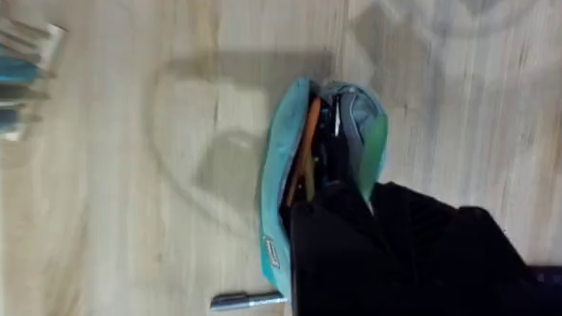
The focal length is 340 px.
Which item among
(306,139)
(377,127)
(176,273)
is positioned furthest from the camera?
(176,273)

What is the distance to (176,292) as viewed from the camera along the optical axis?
0.397 m

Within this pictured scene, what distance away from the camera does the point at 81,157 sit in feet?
1.237

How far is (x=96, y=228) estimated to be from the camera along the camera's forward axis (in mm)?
386

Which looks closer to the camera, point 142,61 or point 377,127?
point 377,127

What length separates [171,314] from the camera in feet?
1.311

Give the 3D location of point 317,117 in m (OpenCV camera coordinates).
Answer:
(0.036, -0.040, 0.342)

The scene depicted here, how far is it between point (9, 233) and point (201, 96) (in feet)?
0.854

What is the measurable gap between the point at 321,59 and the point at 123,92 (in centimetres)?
21.5

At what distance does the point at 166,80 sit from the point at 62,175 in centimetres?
15.4

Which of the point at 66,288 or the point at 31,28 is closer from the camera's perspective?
the point at 31,28

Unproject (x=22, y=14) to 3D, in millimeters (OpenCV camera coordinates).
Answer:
(-267, -148, 361)

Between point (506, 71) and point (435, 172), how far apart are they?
0.136m

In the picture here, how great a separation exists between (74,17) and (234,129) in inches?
7.87

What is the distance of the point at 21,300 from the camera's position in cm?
39.1

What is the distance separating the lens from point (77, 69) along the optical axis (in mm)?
368

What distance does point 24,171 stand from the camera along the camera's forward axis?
37.7cm

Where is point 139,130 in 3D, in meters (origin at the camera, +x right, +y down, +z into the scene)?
(-0.153, -0.030, 0.376)

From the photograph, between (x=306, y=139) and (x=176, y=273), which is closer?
(x=306, y=139)

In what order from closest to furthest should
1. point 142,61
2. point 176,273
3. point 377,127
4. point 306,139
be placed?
point 377,127
point 306,139
point 142,61
point 176,273

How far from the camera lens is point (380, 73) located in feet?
1.239

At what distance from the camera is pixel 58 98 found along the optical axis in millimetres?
370

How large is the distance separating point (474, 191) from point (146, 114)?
0.381m
